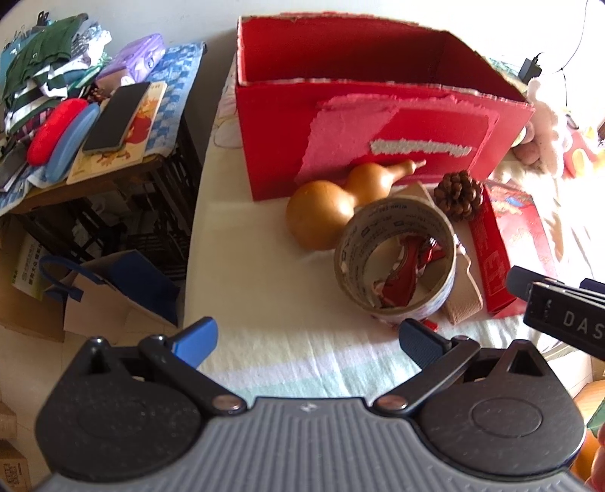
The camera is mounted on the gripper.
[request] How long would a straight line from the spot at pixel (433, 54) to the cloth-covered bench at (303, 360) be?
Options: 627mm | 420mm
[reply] 420mm
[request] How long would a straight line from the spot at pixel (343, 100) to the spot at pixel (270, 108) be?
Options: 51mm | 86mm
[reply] 51mm
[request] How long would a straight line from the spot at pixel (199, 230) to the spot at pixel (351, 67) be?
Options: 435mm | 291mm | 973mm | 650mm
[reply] 291mm
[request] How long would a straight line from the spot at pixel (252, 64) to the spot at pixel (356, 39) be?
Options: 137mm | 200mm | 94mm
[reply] 137mm
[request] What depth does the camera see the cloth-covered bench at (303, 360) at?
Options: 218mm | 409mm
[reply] 218mm
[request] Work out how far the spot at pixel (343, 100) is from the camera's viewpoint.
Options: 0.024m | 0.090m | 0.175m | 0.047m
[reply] 0.175m
